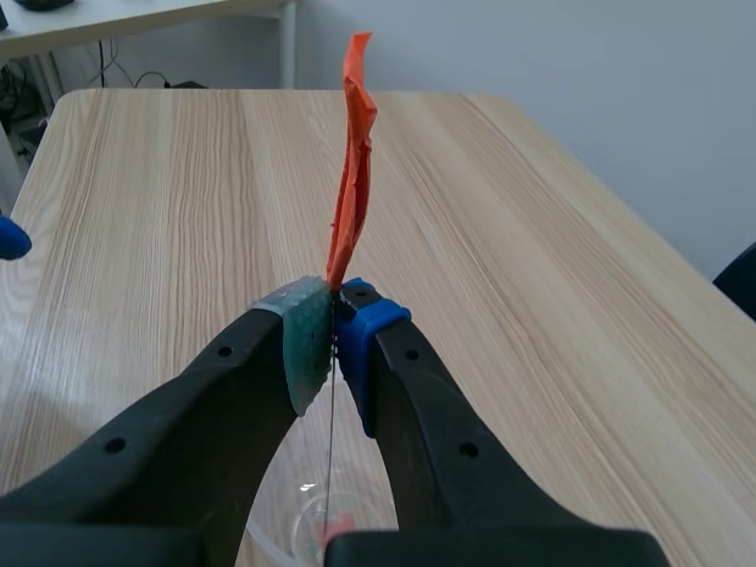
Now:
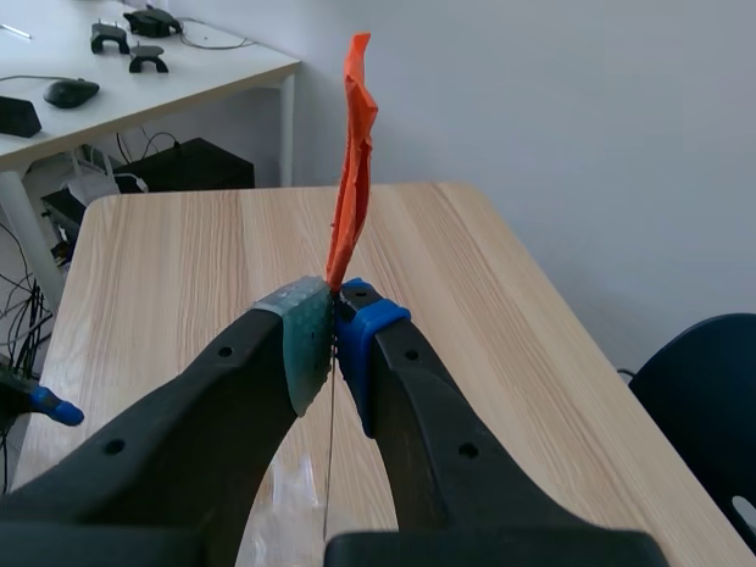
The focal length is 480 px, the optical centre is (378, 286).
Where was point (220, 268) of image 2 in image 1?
[219, 161]
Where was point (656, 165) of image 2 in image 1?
[711, 73]
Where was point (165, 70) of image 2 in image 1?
out of view
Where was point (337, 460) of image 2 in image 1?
hidden
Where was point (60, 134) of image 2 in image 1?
[29, 33]
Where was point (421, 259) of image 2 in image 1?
[456, 159]
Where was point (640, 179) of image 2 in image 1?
[691, 93]
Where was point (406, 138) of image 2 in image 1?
[421, 67]
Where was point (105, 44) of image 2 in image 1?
out of view
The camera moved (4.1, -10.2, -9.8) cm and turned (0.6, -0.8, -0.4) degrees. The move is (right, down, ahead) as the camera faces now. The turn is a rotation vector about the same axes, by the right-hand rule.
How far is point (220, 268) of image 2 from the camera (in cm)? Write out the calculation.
In image 1: (219, 161)
Lens distortion: small
With the camera's turn undone = (219, 161) rotated by (-0.6, 0.8, 0.4) degrees = (228, 166)
Disparity in y = 166 − 268 = -102 px
Pixels from centre = 166 − 286 = -120 px
Depth = (focal length × move down − pixels from centre × move ahead) ÷ disparity = (480 × (-10.2) − (-120) × (-9.8)) ÷ (-102) = (-4896 − 1176) ÷ (-102) = -6072 ÷ (-102) = 59.5 cm
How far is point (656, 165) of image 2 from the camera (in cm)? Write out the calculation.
In image 1: (711, 73)
Lens distortion: small
With the camera's turn undone = (711, 73) rotated by (-0.6, 0.8, 0.4) degrees = (721, 79)
Disparity in y = 79 − 165 = -86 px
Pixels from centre = 79 − 286 = -207 px
Depth = (focal length × move down − pixels from centre × move ahead) ÷ disparity = (480 × (-10.2) − (-207) × (-9.8)) ÷ (-86) = (-4896 − 2028.6) ÷ (-86) = -6924.6 ÷ (-86) = 80.5 cm
